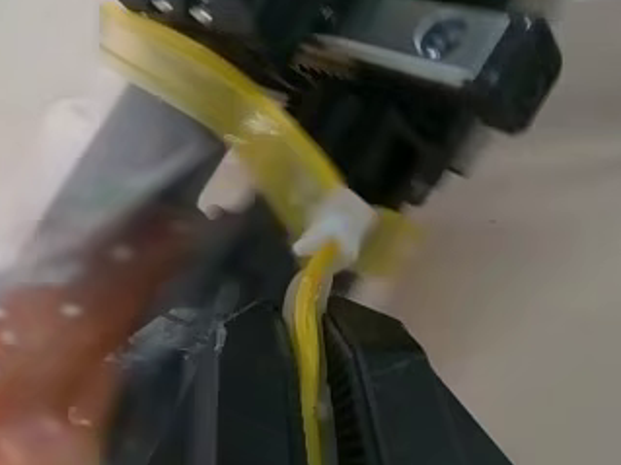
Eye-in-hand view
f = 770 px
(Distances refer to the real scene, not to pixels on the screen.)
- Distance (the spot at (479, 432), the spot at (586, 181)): 11.2 cm
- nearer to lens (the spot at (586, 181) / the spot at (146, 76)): The spot at (146, 76)
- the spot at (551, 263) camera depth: 16.0 cm
